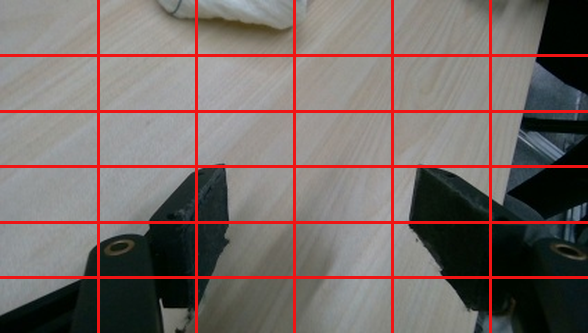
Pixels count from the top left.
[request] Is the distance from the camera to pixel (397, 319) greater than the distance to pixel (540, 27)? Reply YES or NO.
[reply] NO
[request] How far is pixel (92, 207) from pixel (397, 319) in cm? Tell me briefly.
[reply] Around 13.1 cm, point to point.
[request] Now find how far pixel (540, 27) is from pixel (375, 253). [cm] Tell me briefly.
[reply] It's about 28.5 cm.
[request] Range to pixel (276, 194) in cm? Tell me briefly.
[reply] Close to 13.4 cm.
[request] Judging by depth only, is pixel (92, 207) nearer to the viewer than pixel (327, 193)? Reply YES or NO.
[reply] YES
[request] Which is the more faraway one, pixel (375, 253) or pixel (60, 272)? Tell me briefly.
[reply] pixel (375, 253)
